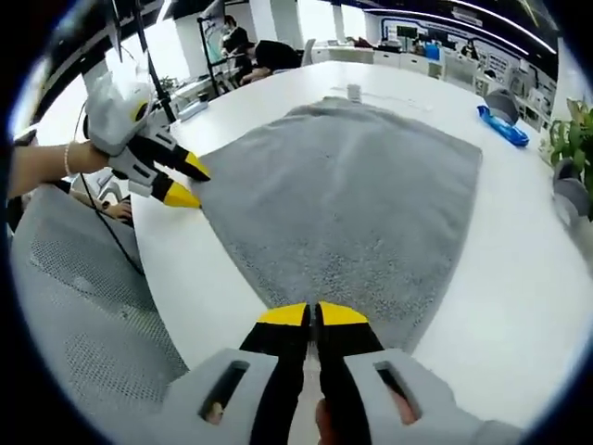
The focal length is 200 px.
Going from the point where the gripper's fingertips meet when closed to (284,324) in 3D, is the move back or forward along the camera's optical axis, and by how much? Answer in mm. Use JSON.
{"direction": "back", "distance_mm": 44}

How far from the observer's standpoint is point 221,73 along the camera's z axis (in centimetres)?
167.1

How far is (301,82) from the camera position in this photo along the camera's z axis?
21.89 inches

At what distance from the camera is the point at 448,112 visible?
335 mm

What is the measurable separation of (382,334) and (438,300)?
0.053m

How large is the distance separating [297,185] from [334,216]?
6.0 cm

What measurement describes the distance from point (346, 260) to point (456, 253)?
10.5cm

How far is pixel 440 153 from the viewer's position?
231 mm

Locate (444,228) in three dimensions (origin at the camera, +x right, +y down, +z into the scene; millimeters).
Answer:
(133, 11, 157)

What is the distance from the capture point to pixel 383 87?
45.7 centimetres

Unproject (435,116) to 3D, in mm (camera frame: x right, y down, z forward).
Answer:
(278, -219, 318)

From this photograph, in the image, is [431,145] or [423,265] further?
[431,145]

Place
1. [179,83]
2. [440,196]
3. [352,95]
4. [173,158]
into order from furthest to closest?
[179,83] > [352,95] > [173,158] > [440,196]

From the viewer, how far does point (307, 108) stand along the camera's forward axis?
1.171 feet

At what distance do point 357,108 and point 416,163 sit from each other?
0.658 feet

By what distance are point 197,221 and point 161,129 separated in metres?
0.142

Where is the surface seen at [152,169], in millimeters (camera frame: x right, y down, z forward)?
(-183, -57, 174)

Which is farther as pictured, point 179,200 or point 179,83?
point 179,83

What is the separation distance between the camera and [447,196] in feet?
0.593

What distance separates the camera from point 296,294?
0.141 meters

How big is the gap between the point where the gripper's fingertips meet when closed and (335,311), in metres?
0.032

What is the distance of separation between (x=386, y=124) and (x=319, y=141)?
5.17 inches

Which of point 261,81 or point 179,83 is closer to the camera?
point 261,81

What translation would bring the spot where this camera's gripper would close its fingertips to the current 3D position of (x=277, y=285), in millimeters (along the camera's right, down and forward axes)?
(-34, -2, 20)

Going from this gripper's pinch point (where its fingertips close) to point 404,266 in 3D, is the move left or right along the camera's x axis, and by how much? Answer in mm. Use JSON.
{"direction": "right", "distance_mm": 68}

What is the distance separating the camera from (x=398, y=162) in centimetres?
22.4

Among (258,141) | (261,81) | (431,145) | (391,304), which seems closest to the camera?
(391,304)
